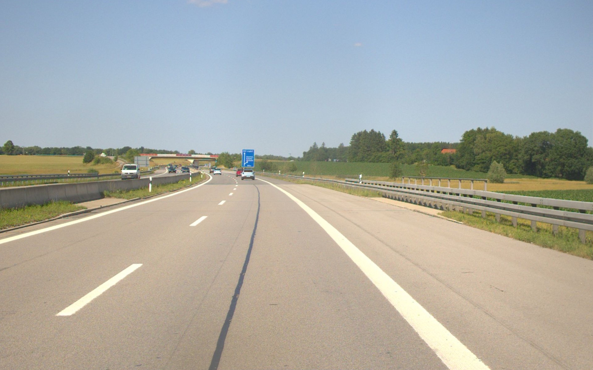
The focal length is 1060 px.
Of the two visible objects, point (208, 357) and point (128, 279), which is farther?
point (128, 279)

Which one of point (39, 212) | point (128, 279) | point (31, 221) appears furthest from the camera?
point (39, 212)

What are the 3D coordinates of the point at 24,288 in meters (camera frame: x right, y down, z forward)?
(-3.51, 1.33, 13.66)

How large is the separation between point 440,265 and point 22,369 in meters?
9.80

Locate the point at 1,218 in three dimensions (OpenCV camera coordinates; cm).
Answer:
(-802, 90, 2884)

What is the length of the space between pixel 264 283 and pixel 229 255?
4.63 metres

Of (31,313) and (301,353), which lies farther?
(31,313)

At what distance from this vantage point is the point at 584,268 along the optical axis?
652 inches

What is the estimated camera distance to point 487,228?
2719 centimetres

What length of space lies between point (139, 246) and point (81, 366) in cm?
1252

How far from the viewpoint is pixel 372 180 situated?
6794 centimetres

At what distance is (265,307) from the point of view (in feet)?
38.3

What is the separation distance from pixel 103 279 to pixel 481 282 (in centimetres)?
519

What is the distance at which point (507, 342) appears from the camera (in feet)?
30.8

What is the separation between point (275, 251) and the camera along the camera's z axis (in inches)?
768

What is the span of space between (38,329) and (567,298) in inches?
245

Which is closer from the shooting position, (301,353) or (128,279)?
(301,353)

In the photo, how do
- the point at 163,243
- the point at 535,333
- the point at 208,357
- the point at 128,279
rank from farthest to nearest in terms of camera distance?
the point at 163,243, the point at 128,279, the point at 535,333, the point at 208,357

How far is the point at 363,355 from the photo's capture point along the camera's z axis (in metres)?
8.71

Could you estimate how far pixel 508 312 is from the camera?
11355mm

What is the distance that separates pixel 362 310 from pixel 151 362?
11.8 feet

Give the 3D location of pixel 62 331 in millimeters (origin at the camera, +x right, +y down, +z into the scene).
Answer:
(-2212, 1375, 10019)

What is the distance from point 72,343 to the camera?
932 centimetres
